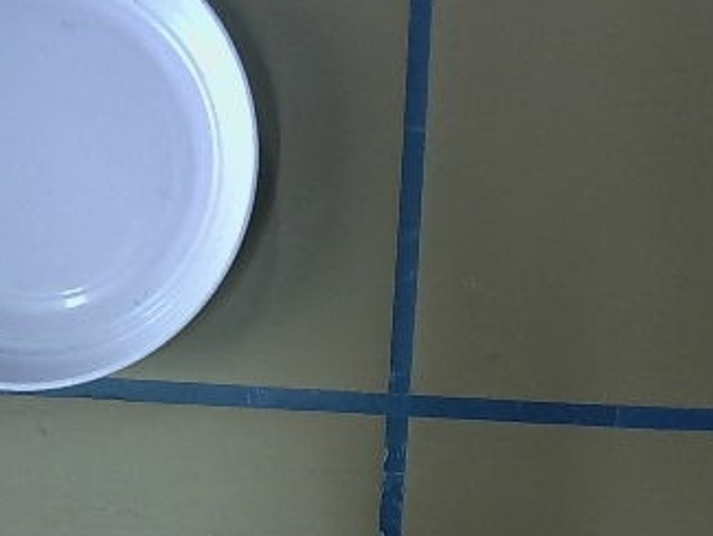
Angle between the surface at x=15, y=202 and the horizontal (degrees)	1
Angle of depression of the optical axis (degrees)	87
